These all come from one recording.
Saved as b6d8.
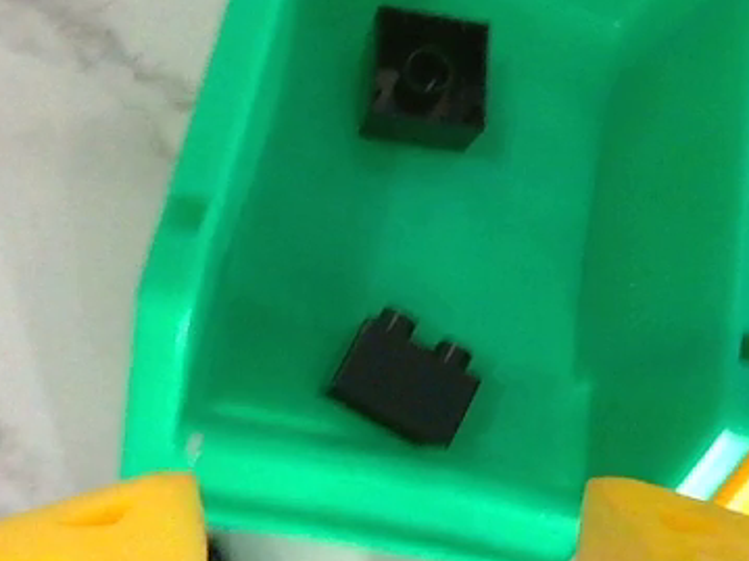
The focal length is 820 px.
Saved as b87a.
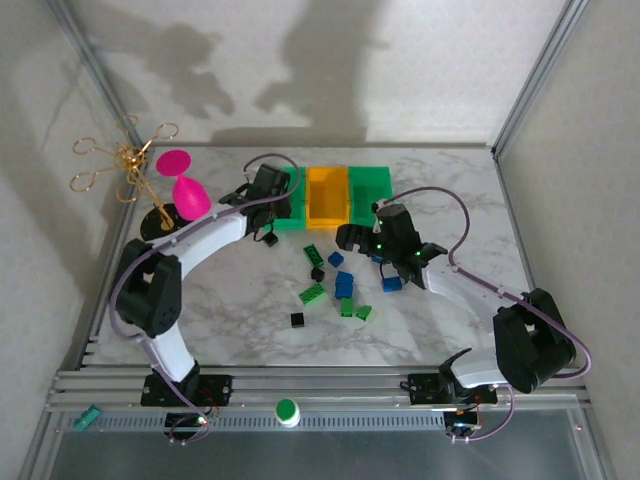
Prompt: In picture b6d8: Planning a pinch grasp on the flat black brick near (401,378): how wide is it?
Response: 2.2 centimetres.

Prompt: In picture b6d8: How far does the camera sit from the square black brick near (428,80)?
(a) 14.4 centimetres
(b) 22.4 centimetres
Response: b

